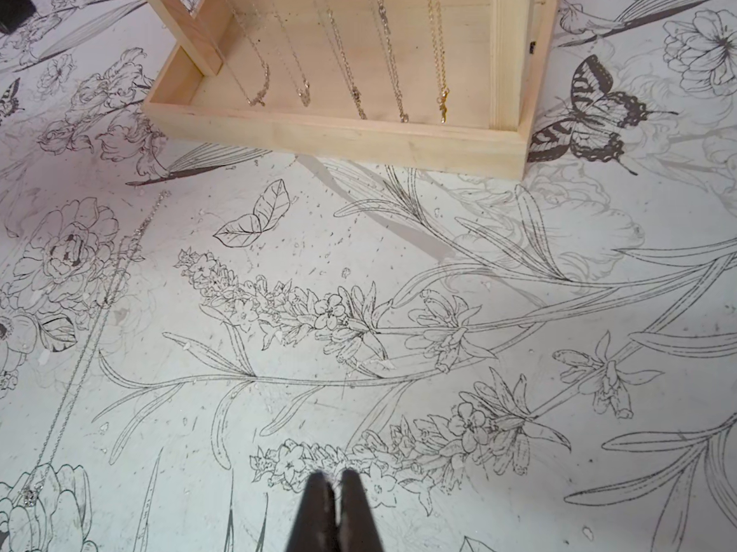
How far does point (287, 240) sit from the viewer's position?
0.993 ft

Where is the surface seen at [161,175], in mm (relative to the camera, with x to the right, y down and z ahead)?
(-182, -83, 357)

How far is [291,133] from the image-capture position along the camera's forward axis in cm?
30.4

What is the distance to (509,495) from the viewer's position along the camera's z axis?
0.726 feet

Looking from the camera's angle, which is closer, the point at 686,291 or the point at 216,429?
the point at 686,291

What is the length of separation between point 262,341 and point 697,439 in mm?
230

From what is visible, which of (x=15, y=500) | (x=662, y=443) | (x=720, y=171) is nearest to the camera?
(x=662, y=443)

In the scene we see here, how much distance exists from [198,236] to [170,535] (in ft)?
0.613

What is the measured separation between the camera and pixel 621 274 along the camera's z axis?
24.5cm

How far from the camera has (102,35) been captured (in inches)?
18.16

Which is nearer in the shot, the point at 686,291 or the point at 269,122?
the point at 686,291

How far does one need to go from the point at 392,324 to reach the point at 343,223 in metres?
0.077

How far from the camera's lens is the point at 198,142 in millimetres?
359

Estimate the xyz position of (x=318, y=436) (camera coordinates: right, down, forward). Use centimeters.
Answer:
(-3.0, 8.5, 25.1)

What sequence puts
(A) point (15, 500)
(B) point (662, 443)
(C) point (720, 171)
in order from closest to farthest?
1. (B) point (662, 443)
2. (C) point (720, 171)
3. (A) point (15, 500)

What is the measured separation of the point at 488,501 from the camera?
222mm

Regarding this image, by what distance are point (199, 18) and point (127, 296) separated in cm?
24.0

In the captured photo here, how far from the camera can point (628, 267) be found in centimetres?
24.5

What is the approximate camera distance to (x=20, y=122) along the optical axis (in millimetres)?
440

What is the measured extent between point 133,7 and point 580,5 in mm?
465

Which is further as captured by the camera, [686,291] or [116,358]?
[116,358]

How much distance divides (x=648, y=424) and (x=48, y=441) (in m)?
0.368

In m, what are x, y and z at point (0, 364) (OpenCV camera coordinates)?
(-0.299, 0.067, 0.325)
